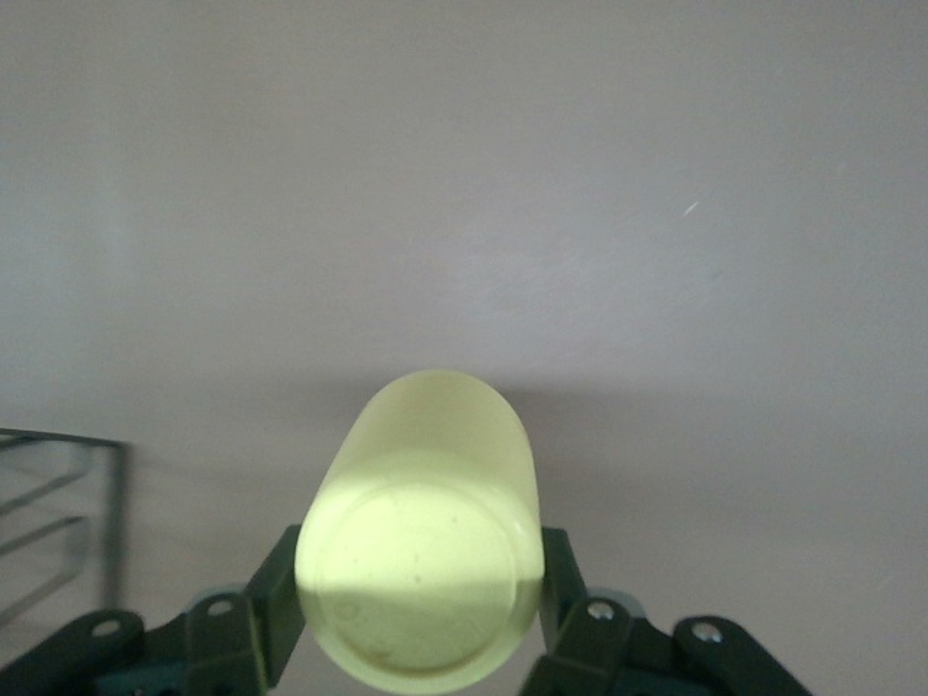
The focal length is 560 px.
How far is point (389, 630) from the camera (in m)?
0.124
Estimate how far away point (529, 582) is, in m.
0.123
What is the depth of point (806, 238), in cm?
34.5
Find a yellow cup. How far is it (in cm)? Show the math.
Pixel: (421, 557)
Edge pixels: (323, 482), (539, 590)
Span in pixels = √((539 - 323)² + (590 - 482)²) = 241 px
Physical span ≈ 5.5 cm
Depth = focal length · physical span / span in pixels = 560 · 5.5 / 241 = 12.8 cm
